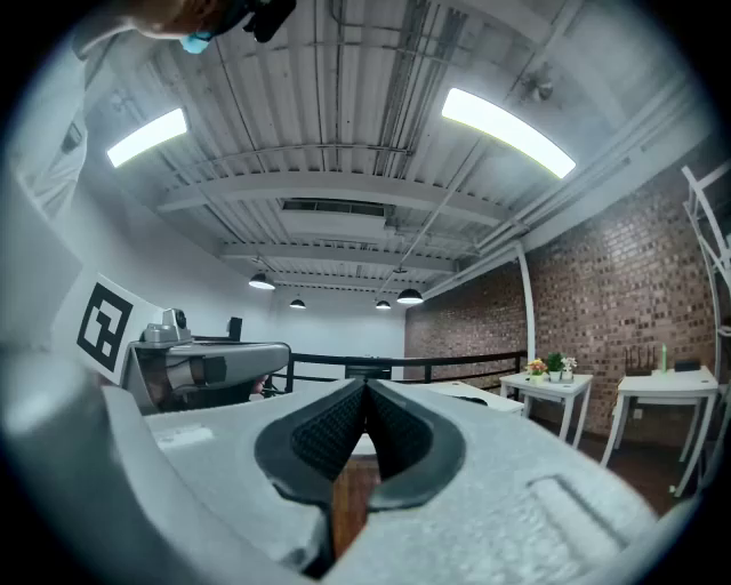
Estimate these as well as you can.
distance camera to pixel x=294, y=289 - 5.33 m
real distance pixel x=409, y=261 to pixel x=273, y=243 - 2.94 m
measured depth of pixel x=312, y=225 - 2.24 m
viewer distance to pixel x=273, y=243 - 3.33 m
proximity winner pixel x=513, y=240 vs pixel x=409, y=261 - pixel x=513, y=240
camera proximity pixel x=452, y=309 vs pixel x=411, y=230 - pixel x=411, y=230
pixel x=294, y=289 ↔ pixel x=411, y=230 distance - 4.26 m
